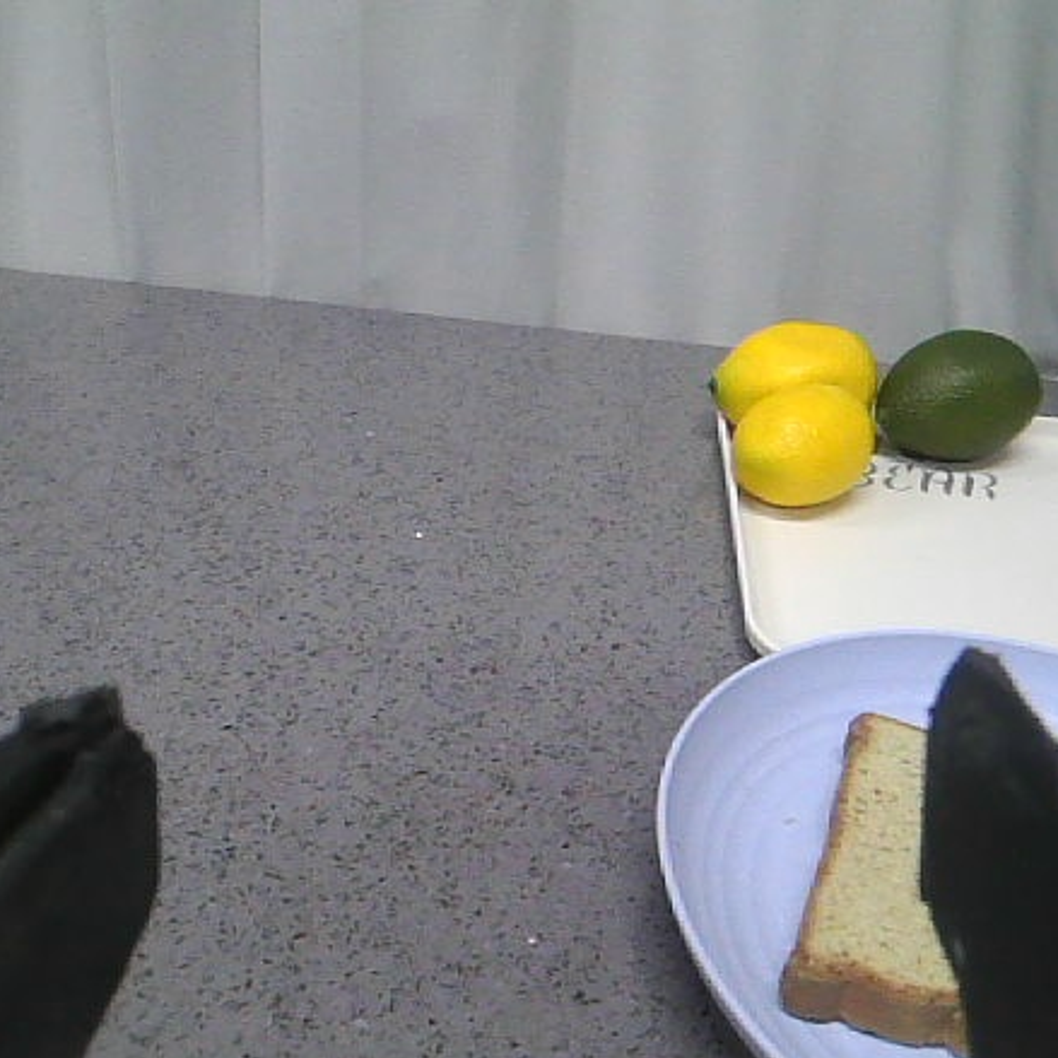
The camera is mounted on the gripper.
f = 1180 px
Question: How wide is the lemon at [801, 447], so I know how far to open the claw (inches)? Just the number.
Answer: 2.6

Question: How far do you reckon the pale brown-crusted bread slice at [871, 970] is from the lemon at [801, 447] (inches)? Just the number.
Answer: 11.0

